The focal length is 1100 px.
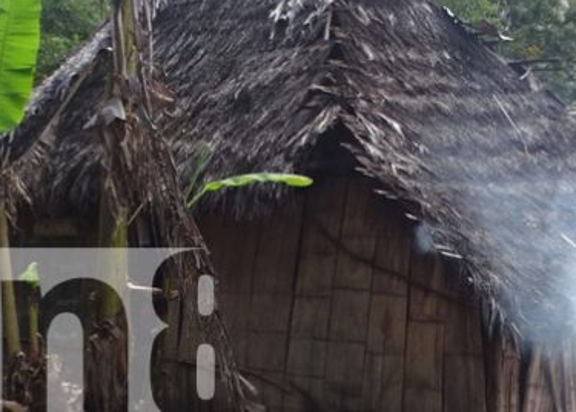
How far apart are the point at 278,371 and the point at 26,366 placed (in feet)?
6.08

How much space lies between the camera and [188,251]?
6.66 meters

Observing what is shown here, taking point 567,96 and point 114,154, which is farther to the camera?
point 567,96

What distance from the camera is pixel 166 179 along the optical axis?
6.72 meters

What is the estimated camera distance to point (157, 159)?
6.69m

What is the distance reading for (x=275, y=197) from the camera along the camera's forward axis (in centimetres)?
735

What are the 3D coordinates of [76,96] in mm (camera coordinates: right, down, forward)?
(-1864, -967, 9545)

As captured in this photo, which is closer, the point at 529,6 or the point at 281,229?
the point at 281,229

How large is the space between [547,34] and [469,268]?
1304 centimetres

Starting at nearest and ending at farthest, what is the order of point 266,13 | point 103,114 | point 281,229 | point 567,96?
point 103,114 → point 281,229 → point 266,13 → point 567,96

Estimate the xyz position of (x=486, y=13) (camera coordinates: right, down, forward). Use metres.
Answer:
(3.07, -3.00, 17.33)

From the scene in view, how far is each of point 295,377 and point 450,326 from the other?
1229 mm

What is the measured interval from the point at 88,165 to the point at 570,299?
3.60 m

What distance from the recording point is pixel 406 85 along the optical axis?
8.44 meters

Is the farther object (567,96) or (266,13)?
(567,96)

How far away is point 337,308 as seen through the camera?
7.66 metres

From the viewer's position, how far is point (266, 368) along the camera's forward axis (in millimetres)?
7932

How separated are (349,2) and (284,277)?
8.20 ft

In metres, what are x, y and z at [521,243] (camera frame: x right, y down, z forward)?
(1.54, 0.25, 7.44)

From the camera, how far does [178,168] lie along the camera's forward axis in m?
8.17

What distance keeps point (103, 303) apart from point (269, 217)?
1.54 metres

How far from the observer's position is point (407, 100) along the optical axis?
27.1ft

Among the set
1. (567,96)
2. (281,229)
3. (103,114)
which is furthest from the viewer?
(567,96)
